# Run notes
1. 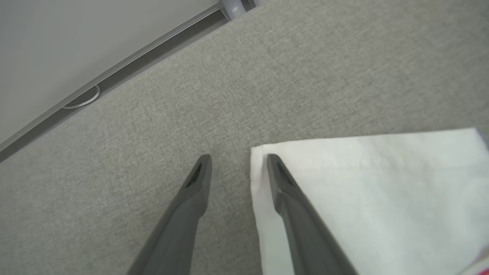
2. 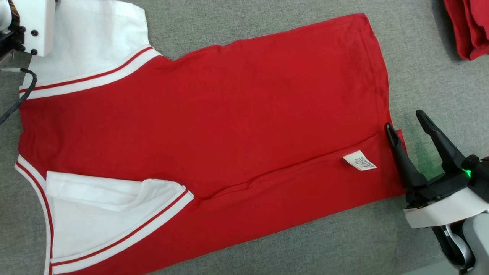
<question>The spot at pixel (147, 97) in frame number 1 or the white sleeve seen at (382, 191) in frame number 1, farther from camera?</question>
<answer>the spot at pixel (147, 97) in frame number 1</answer>
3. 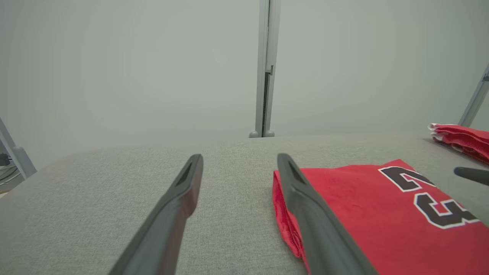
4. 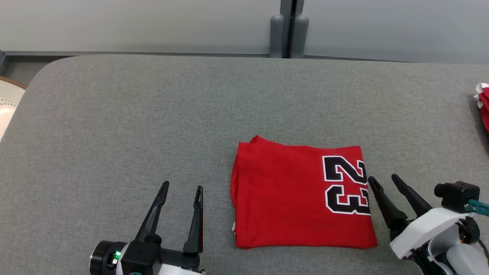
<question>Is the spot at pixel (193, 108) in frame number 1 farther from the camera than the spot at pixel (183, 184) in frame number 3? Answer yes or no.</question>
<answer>yes</answer>
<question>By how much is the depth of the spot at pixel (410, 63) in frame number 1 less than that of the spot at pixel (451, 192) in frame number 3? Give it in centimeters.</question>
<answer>16.9 cm</answer>
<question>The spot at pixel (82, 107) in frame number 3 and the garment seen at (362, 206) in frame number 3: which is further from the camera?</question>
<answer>the spot at pixel (82, 107) in frame number 3</answer>
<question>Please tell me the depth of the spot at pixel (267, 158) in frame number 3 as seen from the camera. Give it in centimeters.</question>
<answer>35.9 cm</answer>
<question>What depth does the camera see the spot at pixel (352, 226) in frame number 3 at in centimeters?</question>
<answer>18.9 cm</answer>
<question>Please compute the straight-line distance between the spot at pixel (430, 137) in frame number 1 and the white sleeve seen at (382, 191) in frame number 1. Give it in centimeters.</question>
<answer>4.2 cm</answer>
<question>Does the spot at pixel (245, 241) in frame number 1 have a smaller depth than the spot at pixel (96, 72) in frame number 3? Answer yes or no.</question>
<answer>yes</answer>
